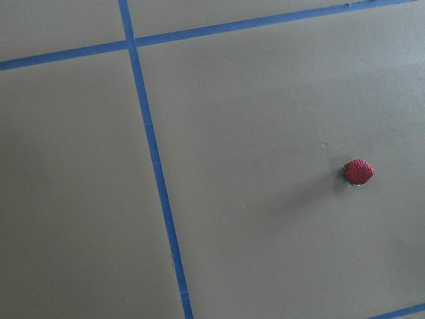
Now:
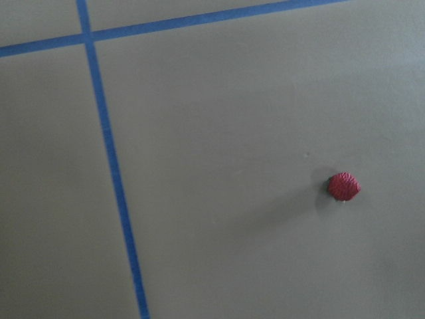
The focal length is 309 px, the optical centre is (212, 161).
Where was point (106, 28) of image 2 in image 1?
[148, 35]
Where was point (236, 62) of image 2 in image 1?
[261, 63]
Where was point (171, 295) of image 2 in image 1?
[206, 273]
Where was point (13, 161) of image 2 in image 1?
[65, 154]
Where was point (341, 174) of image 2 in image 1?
[356, 161]
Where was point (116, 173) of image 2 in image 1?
[157, 163]
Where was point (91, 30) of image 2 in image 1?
[134, 37]
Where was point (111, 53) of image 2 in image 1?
[152, 57]
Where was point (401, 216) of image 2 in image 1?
[409, 198]
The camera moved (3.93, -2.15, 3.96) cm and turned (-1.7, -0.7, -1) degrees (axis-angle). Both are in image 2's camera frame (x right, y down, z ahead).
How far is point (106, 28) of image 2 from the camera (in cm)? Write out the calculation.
In image 1: (148, 35)
Lens distortion: small
With the camera's turn undone = (148, 35) rotated by (1.7, 0.7, 1) degrees = (153, 23)
Parallax in x = 153 - 106 = 47 px
Pixels from centre = 153 - 212 = -59 px
Depth = (focal length * move right - pixels from centre * move ahead) / parallax = (309 * 3.93 - (-59) * 3.96) / 47 = (1214.37 - (-233.64)) / 47 = 1448.01 / 47 = 30.8 cm
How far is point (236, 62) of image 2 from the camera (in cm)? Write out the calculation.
In image 1: (261, 63)
Lens distortion: small
With the camera's turn undone = (261, 63) rotated by (1.7, 0.7, 1) degrees = (267, 54)
Parallax in x = 267 - 236 = 31 px
Pixels from centre = 267 - 212 = 55 px
Depth = (focal length * move right - pixels from centre * move ahead) / parallax = (309 * 3.93 - 55 * 3.96) / 31 = (1214.37 - 217.8) / 31 = 996.57 / 31 = 32.1 cm
